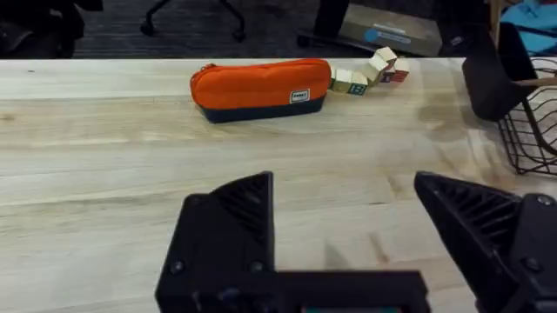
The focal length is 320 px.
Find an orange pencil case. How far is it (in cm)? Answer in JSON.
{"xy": [277, 89], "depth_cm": 50.9}
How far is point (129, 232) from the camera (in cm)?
43.3
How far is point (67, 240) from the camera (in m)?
0.42
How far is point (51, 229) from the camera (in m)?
0.42
